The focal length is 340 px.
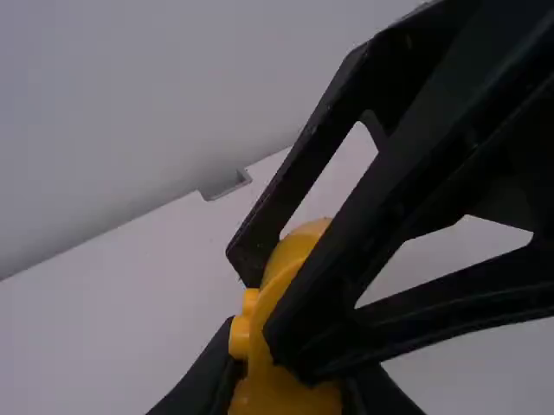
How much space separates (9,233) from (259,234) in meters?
0.401

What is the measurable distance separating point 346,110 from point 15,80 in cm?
33.3

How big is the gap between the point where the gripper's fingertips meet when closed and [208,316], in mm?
243

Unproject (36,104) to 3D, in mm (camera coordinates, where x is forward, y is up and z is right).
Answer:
(312, 100, -231)

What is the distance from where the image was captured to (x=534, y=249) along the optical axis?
6.8 centimetres

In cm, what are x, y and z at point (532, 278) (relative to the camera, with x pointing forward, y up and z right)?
(6.2, -1.3, 4.6)

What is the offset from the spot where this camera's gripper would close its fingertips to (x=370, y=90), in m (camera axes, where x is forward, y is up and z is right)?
(0.002, 0.069, 0.024)

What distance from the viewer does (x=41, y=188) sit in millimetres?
358

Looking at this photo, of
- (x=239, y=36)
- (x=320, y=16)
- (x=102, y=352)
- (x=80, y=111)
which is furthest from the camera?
(x=320, y=16)

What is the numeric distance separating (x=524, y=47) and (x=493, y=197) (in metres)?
0.065

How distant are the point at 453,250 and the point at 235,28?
335 millimetres

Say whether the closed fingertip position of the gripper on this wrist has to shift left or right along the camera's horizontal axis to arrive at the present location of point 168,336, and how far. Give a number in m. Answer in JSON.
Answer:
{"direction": "left", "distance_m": 0.107}

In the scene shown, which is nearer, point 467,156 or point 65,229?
point 467,156

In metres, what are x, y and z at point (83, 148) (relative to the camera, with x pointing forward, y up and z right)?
(0.358, 0.067, -0.215)

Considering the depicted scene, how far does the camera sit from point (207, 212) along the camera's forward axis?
0.413 metres

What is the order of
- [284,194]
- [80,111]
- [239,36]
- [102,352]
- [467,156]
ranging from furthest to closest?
[239,36], [80,111], [102,352], [284,194], [467,156]

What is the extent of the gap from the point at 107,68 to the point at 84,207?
166mm

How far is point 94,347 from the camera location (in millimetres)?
305

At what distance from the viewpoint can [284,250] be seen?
0.280 feet

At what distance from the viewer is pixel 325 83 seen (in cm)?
48.8

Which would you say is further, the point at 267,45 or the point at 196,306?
the point at 267,45

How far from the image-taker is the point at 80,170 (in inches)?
14.55

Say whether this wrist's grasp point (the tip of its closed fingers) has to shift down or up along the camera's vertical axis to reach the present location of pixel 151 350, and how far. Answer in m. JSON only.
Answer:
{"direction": "down", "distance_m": 0.090}

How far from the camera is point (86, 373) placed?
290mm

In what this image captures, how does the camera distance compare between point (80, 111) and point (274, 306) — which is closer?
point (274, 306)

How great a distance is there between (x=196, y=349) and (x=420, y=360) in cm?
19.1

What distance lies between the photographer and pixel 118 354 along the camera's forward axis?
29.9 cm
